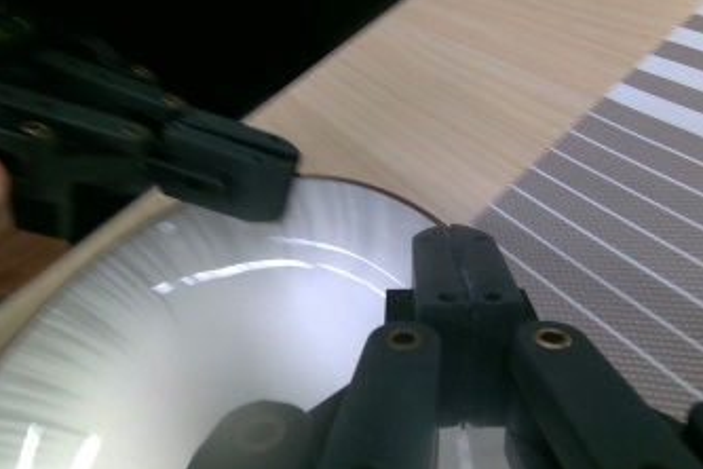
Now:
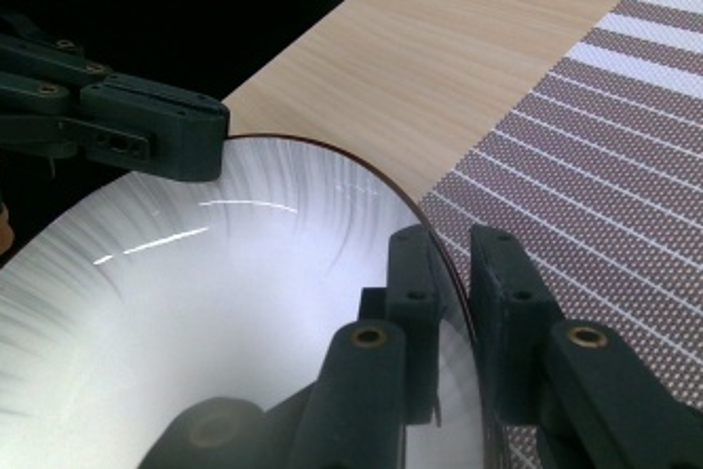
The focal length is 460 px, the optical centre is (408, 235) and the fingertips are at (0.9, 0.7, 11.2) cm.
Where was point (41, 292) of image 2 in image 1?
[102, 314]
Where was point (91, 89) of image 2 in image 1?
[173, 130]
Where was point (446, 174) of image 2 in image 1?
[483, 207]
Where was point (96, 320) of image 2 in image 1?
[149, 340]
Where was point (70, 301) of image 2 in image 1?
[128, 322]
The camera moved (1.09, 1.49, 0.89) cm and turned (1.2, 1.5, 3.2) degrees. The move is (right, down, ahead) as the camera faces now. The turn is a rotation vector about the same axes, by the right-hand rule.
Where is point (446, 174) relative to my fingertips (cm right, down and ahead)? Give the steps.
In image 1: (483, 207)
Lens distortion: small
Corrected for the turn = (483, 207) rotated by (-1.2, -1.5, -3.2) degrees = (469, 213)
Parallax in y = 213 − 174 = 39 px
Pixels from centre = 213 − 235 = -22 px
Depth = (focal length × move down − pixels from centre × move ahead) / parallax = (460 × 1.49 − (-22) × 0.89) / 39 = (685.4 − (-19.58)) / 39 = 704.98 / 39 = 18.1 cm
Right of the camera = (x − centre x) × depth / focal length = (446 − 408) × 18.1 / 460 = 1.5 cm
Down from the camera = (y − centre y) × depth / focal length = (174 − 235) × 18.1 / 460 = -2.4 cm
From the fingertips = (right, down, depth) − fingertips = (1.5, -2.4, 18.1) − (0.9, 0.7, 11.2) = (0.6, -3.1, 6.9) cm
Between the fingers? no
